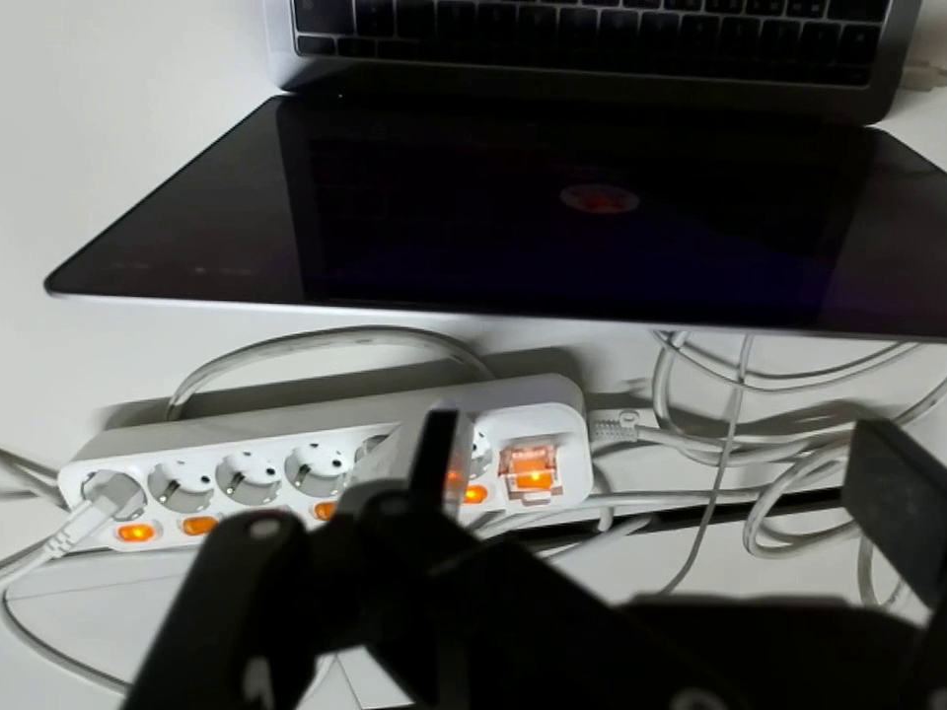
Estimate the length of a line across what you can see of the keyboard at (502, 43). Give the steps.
True size ≈ 27.5 cm
Opposite edges: (296, 43), (878, 43)
Apparent size = 878 - 296 = 582 px
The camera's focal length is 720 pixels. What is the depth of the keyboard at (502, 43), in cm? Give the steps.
Depth = focal length * true size / apparent size = 720 * 27.5 / 582 = 34.0 cm
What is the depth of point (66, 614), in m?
0.547
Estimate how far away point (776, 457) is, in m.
0.442
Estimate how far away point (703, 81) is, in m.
0.349
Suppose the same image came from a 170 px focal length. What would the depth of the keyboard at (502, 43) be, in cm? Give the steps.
Depth = focal length * true size / apparent size = 170 * 27.5 / 582 = 8.0 cm
